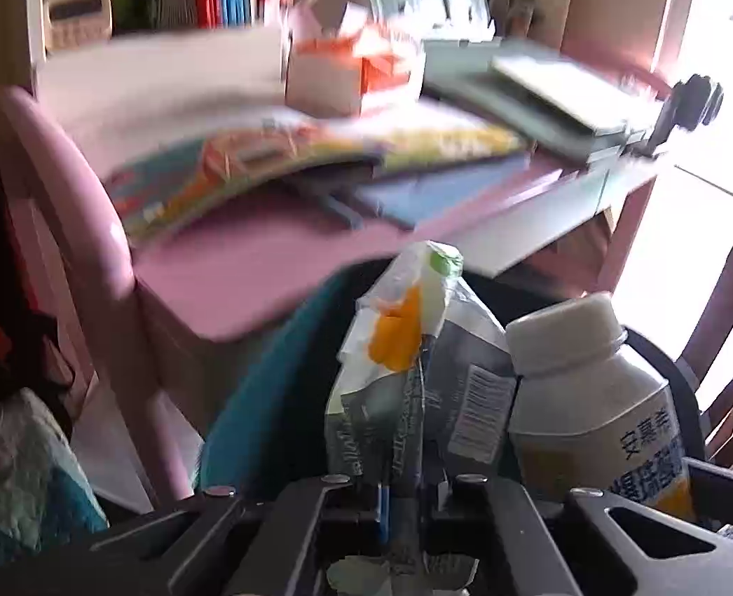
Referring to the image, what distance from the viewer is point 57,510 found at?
512 mm

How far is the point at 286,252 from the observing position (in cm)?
31.8

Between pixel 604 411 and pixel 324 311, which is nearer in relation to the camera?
pixel 604 411

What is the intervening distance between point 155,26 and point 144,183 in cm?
29.8

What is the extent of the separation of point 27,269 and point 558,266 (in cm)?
125.1

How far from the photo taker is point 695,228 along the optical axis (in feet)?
7.139

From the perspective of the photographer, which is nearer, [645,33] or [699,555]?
[699,555]

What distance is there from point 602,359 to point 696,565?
0.311 feet

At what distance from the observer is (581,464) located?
14.0 cm

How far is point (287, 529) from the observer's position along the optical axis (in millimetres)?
77

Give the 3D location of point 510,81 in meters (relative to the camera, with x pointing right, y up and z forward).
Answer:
(0.185, 0.287, 0.630)

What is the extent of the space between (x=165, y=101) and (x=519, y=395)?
19.05 inches

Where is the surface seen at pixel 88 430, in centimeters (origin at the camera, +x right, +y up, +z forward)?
(-43.2, -19.7, 70.8)

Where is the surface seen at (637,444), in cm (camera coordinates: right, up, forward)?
(8.1, -4.3, 13.8)

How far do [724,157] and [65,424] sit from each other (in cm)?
299.8

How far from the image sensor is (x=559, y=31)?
1063 millimetres

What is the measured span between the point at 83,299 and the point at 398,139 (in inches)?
11.00

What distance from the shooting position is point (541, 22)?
3.512 feet

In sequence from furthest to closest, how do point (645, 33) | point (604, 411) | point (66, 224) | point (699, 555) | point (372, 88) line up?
point (645, 33)
point (372, 88)
point (66, 224)
point (604, 411)
point (699, 555)

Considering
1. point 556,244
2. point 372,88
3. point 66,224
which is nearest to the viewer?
point 66,224

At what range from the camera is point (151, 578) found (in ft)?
0.201

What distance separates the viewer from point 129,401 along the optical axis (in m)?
0.333

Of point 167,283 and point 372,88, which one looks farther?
point 372,88
